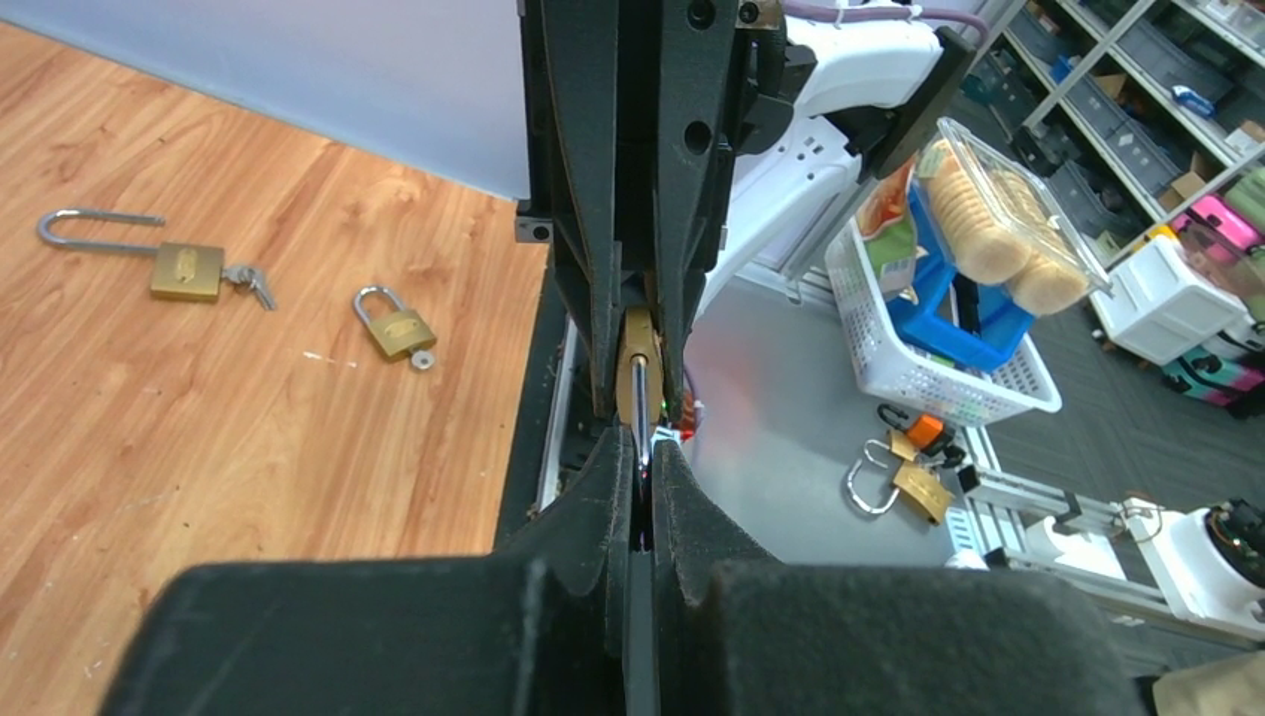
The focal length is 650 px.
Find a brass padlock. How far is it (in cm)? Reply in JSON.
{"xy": [402, 334], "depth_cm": 57.2}
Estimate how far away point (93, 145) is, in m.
0.580
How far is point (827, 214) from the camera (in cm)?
82.1
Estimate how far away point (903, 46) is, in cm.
42.3
